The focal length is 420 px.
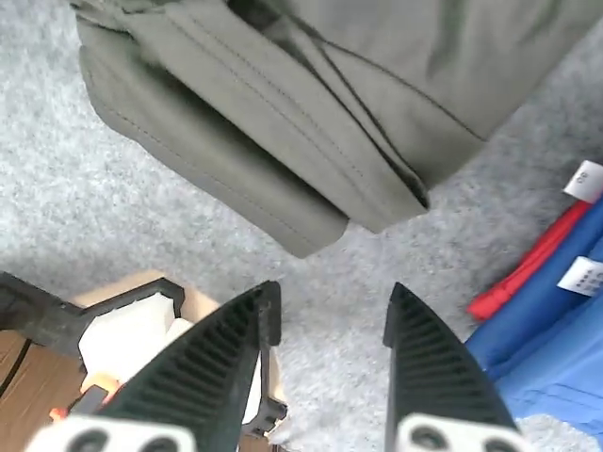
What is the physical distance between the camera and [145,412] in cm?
7.9

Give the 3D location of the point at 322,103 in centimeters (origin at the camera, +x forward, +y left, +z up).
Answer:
(16.3, -0.5, 4.7)

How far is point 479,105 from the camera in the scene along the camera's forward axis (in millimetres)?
166

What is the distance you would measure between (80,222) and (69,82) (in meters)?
0.070

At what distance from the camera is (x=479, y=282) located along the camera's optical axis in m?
0.211

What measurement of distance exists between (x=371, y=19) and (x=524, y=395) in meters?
0.157

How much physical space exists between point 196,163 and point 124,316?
0.339 ft

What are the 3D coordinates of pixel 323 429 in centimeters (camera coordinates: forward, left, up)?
(28.4, -0.9, -13.6)

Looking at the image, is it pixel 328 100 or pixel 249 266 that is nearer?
pixel 328 100

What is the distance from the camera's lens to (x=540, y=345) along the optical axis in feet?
0.538

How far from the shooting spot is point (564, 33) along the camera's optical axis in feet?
0.495

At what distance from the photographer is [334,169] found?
174mm

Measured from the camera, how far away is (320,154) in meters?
0.171

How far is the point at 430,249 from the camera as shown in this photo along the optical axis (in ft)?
0.666

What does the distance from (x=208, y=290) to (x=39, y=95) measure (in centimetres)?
11.8

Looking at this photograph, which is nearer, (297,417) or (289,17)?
(289,17)

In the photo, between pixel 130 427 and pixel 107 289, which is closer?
pixel 130 427
